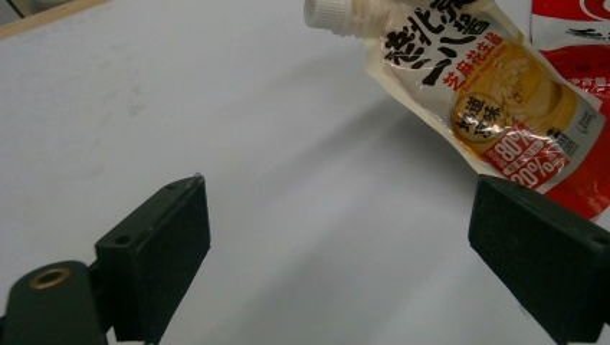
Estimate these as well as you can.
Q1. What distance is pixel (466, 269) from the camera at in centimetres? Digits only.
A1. 14.5

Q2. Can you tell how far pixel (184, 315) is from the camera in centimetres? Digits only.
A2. 14.2

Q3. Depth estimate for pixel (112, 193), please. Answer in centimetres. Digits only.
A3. 18.4

